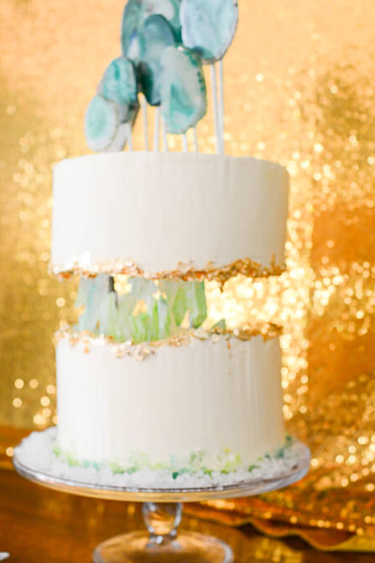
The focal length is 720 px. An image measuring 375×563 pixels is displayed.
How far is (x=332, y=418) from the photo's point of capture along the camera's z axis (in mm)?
1145

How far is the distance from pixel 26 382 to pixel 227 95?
72 cm

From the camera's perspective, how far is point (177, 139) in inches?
51.2

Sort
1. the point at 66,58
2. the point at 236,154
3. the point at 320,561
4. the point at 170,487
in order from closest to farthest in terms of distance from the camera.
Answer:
the point at 170,487 < the point at 320,561 < the point at 236,154 < the point at 66,58

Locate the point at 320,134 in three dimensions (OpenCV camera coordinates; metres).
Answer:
(0.21, -0.23, 1.16)

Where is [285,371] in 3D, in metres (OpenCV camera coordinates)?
(0.16, 0.15, 1.19)

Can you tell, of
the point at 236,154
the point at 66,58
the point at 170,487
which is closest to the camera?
the point at 170,487

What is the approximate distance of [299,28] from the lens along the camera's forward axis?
118 centimetres

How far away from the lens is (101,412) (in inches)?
32.7

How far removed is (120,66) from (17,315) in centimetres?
78

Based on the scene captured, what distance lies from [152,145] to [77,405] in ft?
2.14

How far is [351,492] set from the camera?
44.1 inches

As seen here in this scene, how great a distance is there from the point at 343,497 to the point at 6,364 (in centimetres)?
78

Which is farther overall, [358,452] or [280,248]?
[358,452]

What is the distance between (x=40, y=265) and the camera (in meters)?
1.49

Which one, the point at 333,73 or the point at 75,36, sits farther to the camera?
the point at 75,36

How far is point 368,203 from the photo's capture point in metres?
1.12

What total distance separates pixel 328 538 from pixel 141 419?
0.44 m

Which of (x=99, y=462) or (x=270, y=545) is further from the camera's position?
(x=270, y=545)

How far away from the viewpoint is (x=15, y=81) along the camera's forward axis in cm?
154

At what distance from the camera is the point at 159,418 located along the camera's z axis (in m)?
0.81

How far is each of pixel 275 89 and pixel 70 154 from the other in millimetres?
460

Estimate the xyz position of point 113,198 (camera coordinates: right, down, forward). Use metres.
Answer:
(-0.08, -0.09, 0.82)
